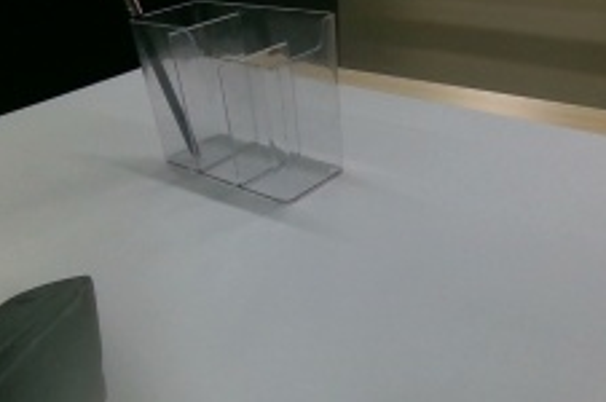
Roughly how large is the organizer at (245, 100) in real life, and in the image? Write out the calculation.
Actual span ≈ 12.3 cm
Edges: (232, 4), (243, 186)
Span in the image = sqrt((243 - 232)^2 + (186 - 4)^2) = 182 px
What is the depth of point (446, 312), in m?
0.263
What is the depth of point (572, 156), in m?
0.378
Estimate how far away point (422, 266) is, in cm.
29.3
